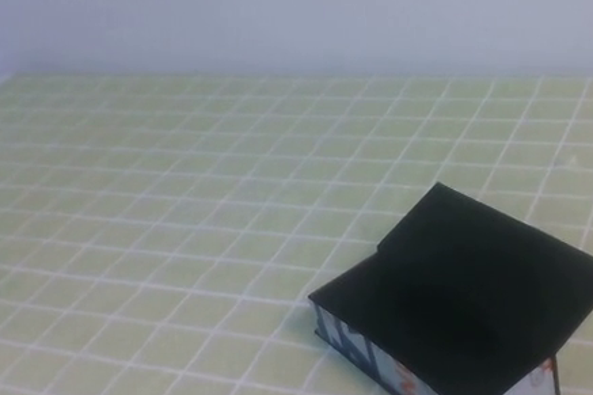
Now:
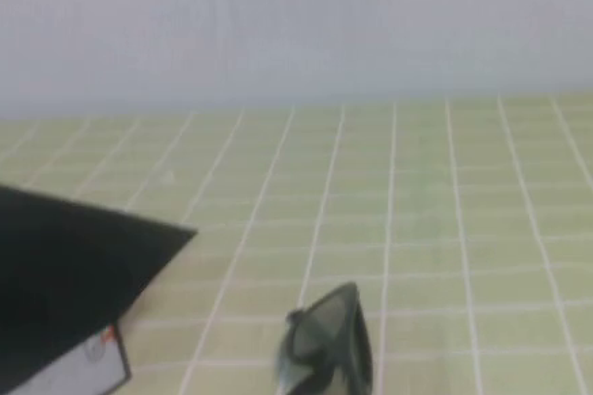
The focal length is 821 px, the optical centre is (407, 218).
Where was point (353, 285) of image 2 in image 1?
out of view
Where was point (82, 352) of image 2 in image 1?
[528, 380]
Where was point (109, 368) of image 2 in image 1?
[545, 391]
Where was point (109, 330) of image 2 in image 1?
[548, 362]
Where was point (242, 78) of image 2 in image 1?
out of view
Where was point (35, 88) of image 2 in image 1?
[448, 50]
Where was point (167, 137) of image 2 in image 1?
[566, 111]
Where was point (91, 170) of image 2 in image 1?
[501, 147]
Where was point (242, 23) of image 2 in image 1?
out of view
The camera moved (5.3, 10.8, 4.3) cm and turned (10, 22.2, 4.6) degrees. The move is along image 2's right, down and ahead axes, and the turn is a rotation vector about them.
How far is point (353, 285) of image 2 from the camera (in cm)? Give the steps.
In image 1: out of view, so can't triangulate
Depth by eye ≈ 43.2 cm
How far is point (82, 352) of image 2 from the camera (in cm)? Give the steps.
In image 1: (528, 380)
Lens distortion: small
With the camera's turn undone = (528, 380) rotated by (-10, -22.2, -4.6) degrees = (222, 544)
Disparity in y = 544 − 352 = 192 px
Pixels from centre = 544 − 218 = 326 px
Depth = (focal length × move down − pixels from centre × move ahead) / disparity = (821 × 10.8 − 326 × 4.3) / 192 = (8866.8 − 1401.8) / 192 = 7465 / 192 = 38.9 cm
